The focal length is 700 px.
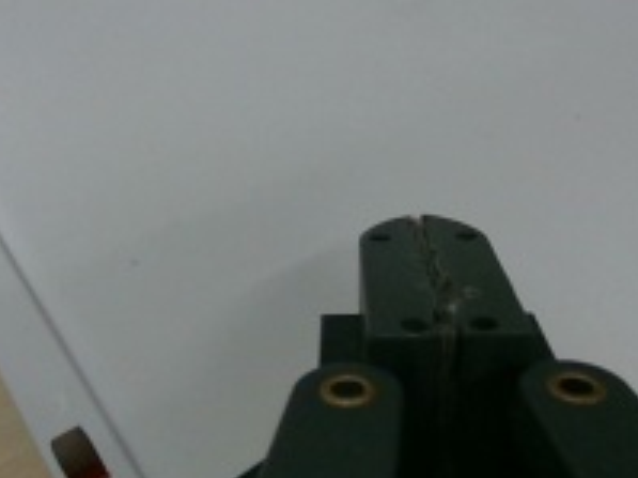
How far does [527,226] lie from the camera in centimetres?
12.4

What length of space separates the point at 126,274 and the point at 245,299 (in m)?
0.021

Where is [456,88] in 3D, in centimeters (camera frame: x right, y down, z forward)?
(3.0, -3.3, 15.0)

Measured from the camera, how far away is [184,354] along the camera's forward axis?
107mm

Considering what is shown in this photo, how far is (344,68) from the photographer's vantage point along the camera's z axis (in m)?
0.155

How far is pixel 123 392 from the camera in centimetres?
10.3

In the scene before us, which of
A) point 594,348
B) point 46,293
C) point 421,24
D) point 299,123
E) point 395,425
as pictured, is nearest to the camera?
point 395,425

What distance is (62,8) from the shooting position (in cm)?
17.1

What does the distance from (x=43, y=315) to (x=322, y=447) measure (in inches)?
2.63

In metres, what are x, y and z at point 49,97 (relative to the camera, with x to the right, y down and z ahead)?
(-0.056, -0.030, 0.149)

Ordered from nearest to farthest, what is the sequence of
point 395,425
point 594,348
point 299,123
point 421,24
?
point 395,425 → point 594,348 → point 299,123 → point 421,24

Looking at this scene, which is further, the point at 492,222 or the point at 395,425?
the point at 492,222

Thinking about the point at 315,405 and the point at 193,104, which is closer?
the point at 315,405

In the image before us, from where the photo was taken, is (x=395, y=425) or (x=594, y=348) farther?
(x=594, y=348)

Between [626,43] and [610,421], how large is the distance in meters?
0.126

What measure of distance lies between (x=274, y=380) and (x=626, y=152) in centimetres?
8.5

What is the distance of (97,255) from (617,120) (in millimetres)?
106

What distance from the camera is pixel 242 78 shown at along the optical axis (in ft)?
0.503

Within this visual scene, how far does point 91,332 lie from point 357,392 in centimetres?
5.6

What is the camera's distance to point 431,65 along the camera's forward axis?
156 mm

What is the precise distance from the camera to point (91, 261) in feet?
0.393

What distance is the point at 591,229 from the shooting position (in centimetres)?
12.3

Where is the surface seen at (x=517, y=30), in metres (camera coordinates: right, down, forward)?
(0.048, -0.050, 0.164)
